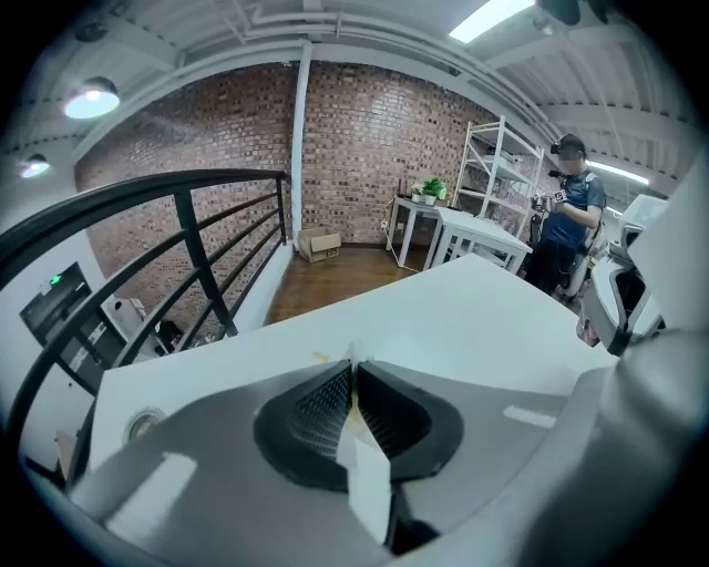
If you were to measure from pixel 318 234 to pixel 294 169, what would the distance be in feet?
2.643

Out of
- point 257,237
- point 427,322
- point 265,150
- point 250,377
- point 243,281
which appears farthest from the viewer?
point 243,281

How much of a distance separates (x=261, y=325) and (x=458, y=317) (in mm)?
1204

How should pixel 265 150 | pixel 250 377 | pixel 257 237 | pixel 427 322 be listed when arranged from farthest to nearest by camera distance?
pixel 257 237 → pixel 265 150 → pixel 427 322 → pixel 250 377

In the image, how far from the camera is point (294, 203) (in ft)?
5.963

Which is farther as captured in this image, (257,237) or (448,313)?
(257,237)

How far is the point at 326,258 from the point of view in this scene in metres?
1.986

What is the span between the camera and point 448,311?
221 millimetres

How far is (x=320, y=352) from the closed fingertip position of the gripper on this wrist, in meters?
0.064

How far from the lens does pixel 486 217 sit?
2.224m

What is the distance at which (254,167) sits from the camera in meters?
1.604

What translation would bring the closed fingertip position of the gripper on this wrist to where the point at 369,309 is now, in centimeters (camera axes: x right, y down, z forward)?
(1.3, -1.5, 10.5)

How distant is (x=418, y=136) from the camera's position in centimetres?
161.8

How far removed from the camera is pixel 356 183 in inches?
74.12

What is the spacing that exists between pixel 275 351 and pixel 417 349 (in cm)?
14.7

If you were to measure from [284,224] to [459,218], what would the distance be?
5.941ft

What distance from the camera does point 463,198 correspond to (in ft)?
6.760

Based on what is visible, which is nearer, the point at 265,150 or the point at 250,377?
the point at 250,377

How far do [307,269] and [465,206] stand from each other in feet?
7.927

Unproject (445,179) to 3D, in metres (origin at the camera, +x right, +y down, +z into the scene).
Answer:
(1.269, -1.385, 1.938)

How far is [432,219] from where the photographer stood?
7.172 ft

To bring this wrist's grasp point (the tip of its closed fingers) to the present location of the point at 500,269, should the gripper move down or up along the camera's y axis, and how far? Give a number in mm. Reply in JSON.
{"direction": "up", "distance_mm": 83}

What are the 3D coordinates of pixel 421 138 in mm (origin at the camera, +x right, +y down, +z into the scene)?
(842, -1759, 1633)

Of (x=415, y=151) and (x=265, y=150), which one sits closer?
(x=265, y=150)

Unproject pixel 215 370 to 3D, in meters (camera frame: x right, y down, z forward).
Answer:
(-0.131, 0.085, 0.121)

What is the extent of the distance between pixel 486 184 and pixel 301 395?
3.175 m

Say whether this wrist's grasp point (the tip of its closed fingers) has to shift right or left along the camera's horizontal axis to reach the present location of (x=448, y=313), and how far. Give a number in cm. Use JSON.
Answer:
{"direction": "right", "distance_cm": 12.6}
